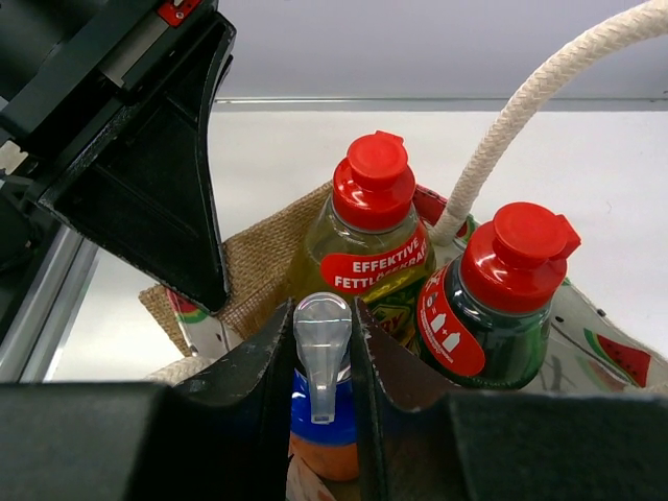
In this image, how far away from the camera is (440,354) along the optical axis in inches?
5.83

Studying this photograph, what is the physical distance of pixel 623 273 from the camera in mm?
346

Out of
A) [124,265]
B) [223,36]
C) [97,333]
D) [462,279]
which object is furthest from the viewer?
[124,265]

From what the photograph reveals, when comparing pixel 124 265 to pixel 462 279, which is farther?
pixel 124 265

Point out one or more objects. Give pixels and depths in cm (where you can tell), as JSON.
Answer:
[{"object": "red caps", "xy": [374, 172], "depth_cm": 13.2}, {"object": "orange bottle", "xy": [321, 456]}]

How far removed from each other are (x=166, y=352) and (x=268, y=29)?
40.0 centimetres

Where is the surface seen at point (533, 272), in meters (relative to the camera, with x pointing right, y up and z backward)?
(0.058, -0.005, -0.117)

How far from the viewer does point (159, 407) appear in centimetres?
3.6

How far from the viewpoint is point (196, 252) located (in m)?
0.173

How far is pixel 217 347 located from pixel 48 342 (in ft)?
0.759

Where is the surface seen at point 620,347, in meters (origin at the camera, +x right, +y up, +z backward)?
(0.111, -0.036, -0.157)

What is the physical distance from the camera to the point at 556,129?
17.84 inches

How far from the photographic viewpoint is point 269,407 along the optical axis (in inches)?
3.13

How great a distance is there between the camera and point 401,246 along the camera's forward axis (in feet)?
0.516

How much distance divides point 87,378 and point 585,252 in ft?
1.383

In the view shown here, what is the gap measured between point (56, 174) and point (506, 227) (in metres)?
0.150

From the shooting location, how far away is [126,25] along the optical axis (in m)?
0.136

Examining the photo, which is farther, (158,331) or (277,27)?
(277,27)
